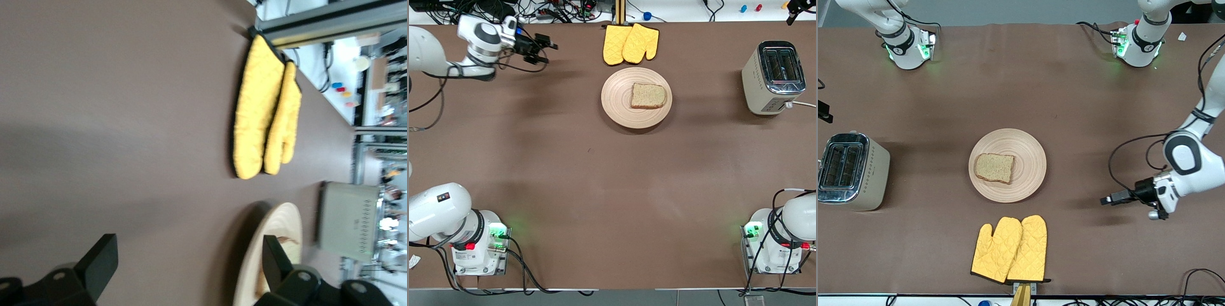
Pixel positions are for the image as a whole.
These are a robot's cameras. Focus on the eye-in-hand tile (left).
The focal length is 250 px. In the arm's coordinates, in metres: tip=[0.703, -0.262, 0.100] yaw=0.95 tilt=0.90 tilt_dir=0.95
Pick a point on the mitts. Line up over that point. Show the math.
Mitts: pixel (263, 124)
Going straight down, the gripper lands at: (107, 217)
Gap right in the image ≈ 0.293 m
Gap up in the image ≈ 0.092 m
Image right, in the arm's axes = (cos(yaw), sin(yaw)) = (cos(0.95), sin(0.95)) = (0.582, 0.813)
Image up, in the arm's axes = (-sin(yaw), cos(yaw)) = (-0.813, 0.582)
Move = gap right × image right + gap up × image up = 0.293 × (0.582, 0.813) + 0.092 × (-0.813, 0.582) = (0.096, 0.292) m
Target = tip + move = (0.703, -0.262) + (0.096, 0.292) = (0.799, 0.030) m
Distance to move = √(0.096² + 0.292²) = 0.307 m
Lined up before the move (within 0.02 m)? 0.307 ≥ 0.02, so no
